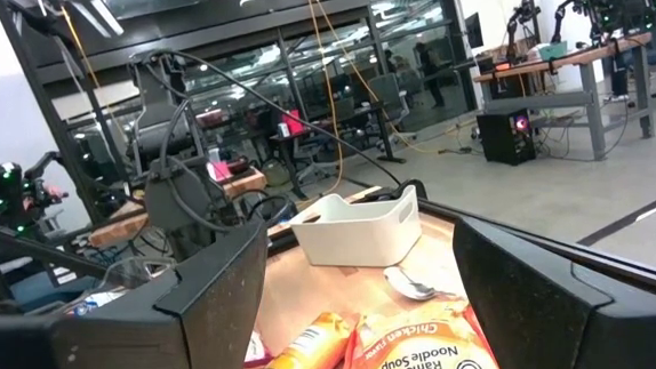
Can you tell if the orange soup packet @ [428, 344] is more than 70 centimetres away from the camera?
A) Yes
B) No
B)
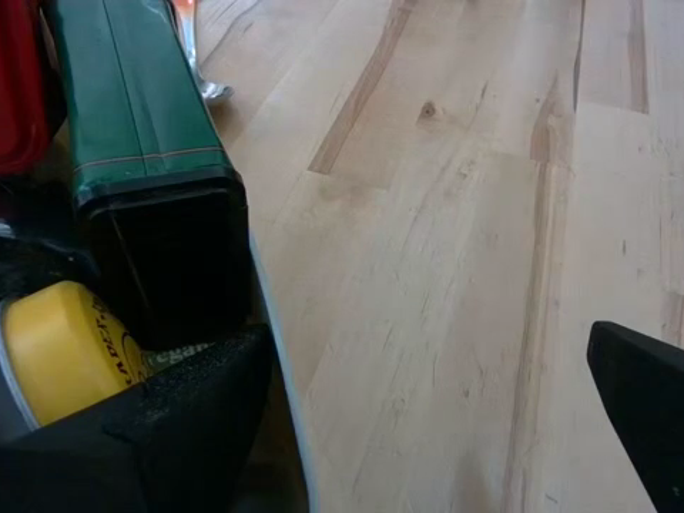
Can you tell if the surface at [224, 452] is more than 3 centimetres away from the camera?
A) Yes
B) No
A)
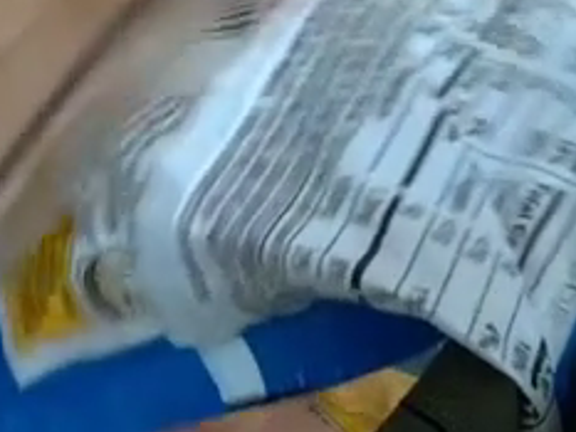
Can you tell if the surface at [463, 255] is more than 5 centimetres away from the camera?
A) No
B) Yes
B)
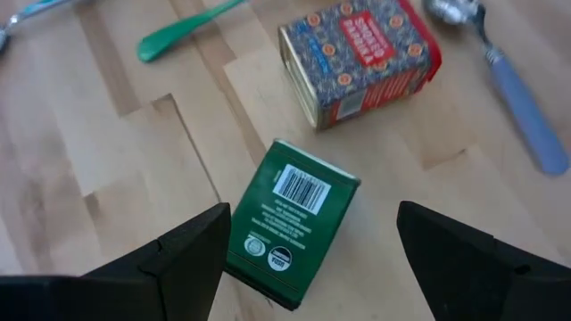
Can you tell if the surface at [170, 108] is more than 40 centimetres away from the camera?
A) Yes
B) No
B)
